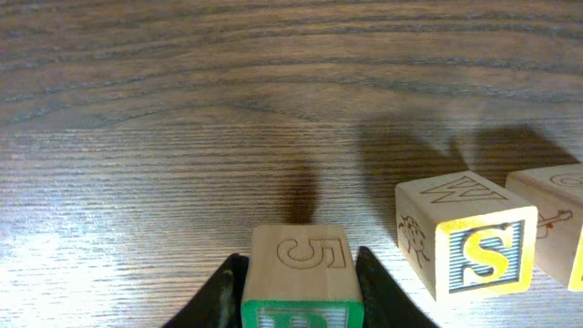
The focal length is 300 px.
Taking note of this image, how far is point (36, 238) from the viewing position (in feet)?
0.369

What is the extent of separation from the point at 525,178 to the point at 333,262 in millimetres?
80

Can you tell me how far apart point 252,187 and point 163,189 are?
3.3 cm

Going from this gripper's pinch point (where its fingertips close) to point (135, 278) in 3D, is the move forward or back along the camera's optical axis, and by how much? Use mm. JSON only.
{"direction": "forward", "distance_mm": 25}

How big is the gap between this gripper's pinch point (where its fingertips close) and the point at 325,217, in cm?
2.8

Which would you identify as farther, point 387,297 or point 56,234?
point 56,234

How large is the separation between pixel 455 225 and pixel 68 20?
0.133m

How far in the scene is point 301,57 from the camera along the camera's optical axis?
98 mm

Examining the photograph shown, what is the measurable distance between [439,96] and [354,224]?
57 millimetres

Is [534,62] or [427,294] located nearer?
[534,62]

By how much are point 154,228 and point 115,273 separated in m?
0.028

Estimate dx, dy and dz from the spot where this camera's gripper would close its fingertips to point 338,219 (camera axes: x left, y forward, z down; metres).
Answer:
(-0.019, 0.021, -0.012)

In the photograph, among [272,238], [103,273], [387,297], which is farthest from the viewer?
[103,273]

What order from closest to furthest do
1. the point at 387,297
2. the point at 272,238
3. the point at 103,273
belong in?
1. the point at 387,297
2. the point at 272,238
3. the point at 103,273

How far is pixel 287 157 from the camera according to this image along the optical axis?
0.108 metres

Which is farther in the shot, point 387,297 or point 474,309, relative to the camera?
point 474,309

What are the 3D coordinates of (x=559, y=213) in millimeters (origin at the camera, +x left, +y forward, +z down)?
(-85, 93, 15)

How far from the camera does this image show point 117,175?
107 mm

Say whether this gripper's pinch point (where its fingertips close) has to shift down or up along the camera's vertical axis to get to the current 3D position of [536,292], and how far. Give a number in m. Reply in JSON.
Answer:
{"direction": "down", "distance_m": 0.024}

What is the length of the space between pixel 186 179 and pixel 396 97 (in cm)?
8.1

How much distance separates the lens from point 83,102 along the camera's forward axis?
9.9 cm

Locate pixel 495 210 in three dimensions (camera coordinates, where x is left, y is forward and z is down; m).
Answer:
(-0.059, 0.085, 0.013)

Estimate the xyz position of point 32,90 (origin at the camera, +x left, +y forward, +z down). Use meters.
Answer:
(0.086, 0.097, -0.025)

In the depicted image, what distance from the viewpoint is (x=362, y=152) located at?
108 mm

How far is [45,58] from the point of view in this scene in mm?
95

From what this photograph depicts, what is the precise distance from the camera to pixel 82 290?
12.0cm

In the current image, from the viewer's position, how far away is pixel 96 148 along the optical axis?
0.339ft
